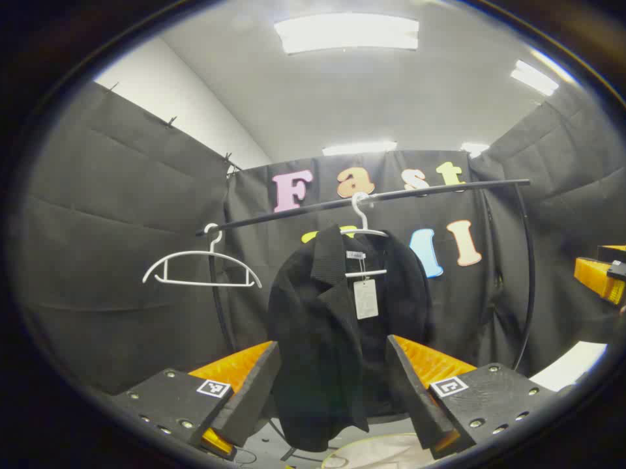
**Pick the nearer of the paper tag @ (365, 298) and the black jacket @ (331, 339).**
The black jacket

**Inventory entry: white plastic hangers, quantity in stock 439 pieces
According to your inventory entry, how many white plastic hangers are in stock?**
439 pieces

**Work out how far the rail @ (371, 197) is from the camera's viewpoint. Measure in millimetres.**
476 mm

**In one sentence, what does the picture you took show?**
It shows a black jacket hanging on a clothes rail beside an empty white hanger, in a space lined with dark cloth decorated with colourful letters.

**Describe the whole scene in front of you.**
A black jacket with a white tag hangs on a white hanger from a dark clothes rail, with an empty white hanger to its left. Dark cloth surrounds the area, and colourful letters are fixed to the cloth at the back. My two gripper jaws, with orange parts, show at the bottom of the view.

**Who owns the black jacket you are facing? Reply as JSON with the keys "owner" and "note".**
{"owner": null, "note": "I can't tell who owns the jacket from the photo."}

